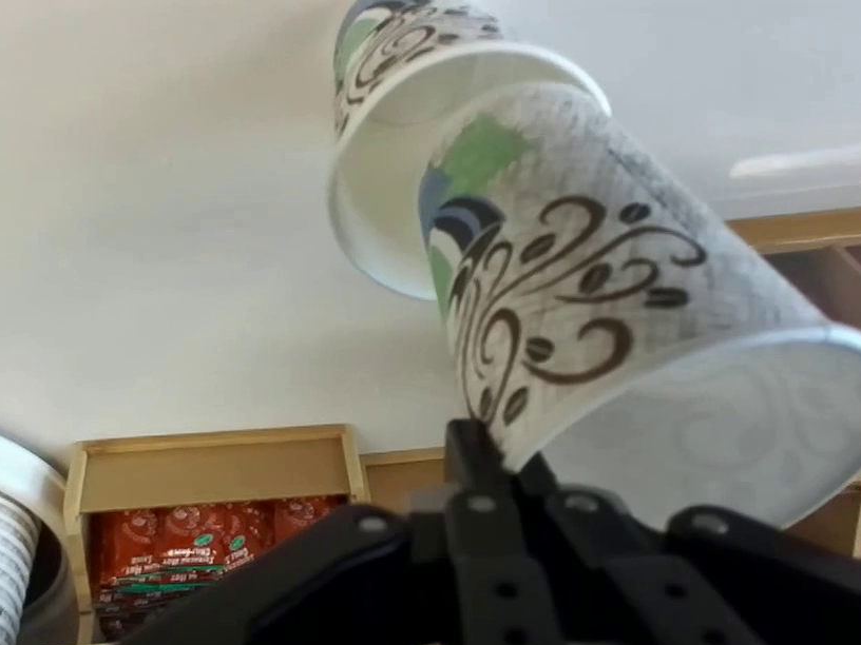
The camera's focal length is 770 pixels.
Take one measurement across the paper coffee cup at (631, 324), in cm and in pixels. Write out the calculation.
Actual span ≈ 6.2 cm
Edge pixels: (509, 467), (720, 221)
Span in pixels = √((720 - 509)² + (467 - 221)²) = 324 px
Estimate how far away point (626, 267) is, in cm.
14.1
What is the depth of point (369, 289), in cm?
40.1
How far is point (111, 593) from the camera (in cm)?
43.0
